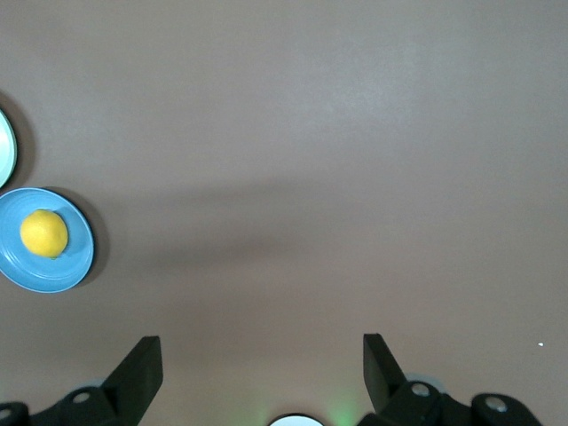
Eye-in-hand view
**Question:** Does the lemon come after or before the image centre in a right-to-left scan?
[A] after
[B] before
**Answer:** A

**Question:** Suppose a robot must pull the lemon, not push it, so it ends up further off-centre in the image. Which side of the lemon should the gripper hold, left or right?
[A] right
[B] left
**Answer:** B

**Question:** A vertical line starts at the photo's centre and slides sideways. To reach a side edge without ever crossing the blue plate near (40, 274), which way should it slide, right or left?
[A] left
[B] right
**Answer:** B

